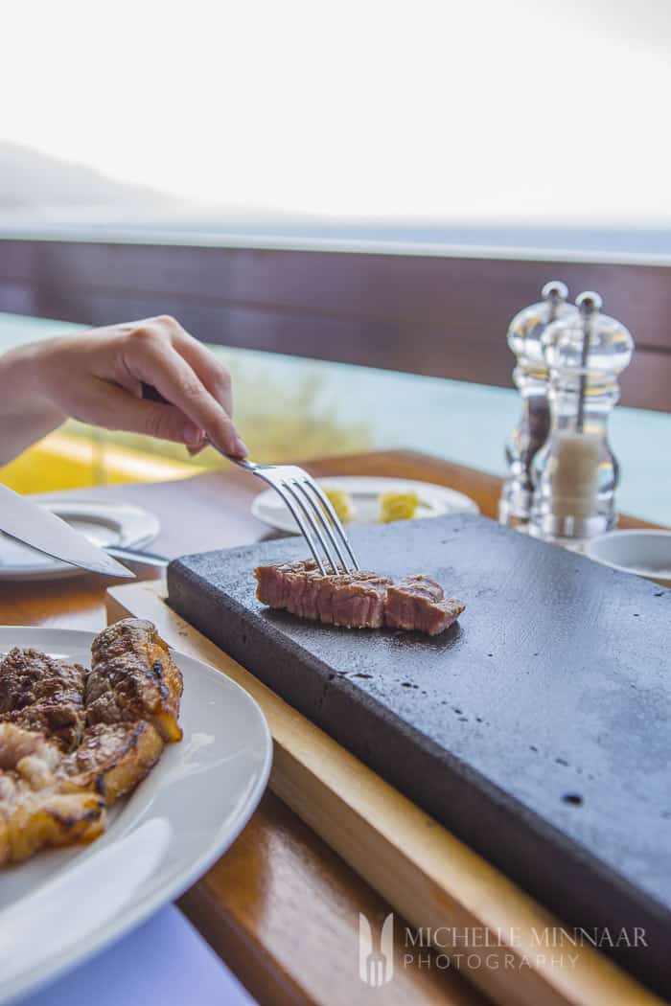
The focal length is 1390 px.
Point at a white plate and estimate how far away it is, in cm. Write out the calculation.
Location: (366, 499)
Opposite edges: (251, 507), (469, 497)
Size in pixels = sqrt((469 - 251)^2 + (507 - 497)^2) = 218 px
Physical size ≈ 15.1 cm
Distance from the camera = focal length * physical size / size in pixels = 1390 * 15.1 / 218 = 96.3 cm
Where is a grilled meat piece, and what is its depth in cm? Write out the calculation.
Location: (358, 598)
Opposite edges: (257, 583), (460, 611)
Size in pixels = sqrt((460 - 257)^2 + (611 - 583)^2) = 205 px
Physical size ≈ 9.5 cm
Distance from the camera = focal length * physical size / size in pixels = 1390 * 9.5 / 205 = 64.4 cm
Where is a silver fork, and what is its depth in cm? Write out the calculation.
Location: (297, 505)
Opposite edges: (142, 384), (358, 563)
Size in pixels = sqrt((358 - 142)^2 + (563 - 384)^2) = 281 px
Physical size ≈ 14.6 cm
Distance from the camera = focal length * physical size / size in pixels = 1390 * 14.6 / 281 = 72.2 cm
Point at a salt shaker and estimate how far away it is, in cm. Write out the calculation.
Location: (580, 425)
Opposite edges: (569, 546), (591, 293)
Size in pixels = sqrt((591 - 569)^2 + (546 - 293)^2) = 254 px
Physical size ≈ 16.2 cm
Distance from the camera = focal length * physical size / size in pixels = 1390 * 16.2 / 254 = 88.7 cm
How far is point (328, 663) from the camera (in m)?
0.610
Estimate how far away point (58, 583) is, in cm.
79.1
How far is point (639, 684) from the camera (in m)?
0.598
